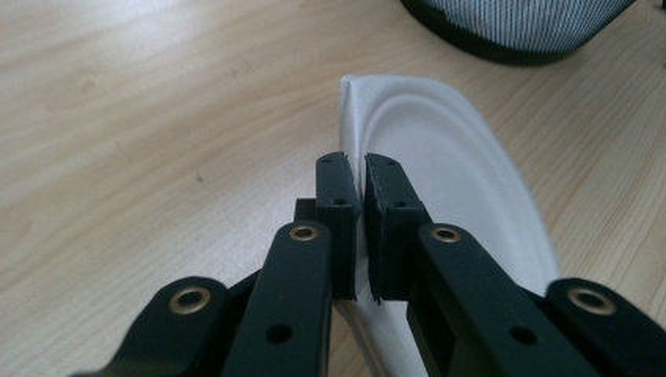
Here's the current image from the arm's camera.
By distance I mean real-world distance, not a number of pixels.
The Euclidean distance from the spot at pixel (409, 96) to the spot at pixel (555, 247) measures 13 cm.
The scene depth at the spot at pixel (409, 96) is 19 cm.
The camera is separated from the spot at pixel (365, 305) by 10 cm.
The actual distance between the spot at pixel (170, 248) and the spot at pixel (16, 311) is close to 6 cm.
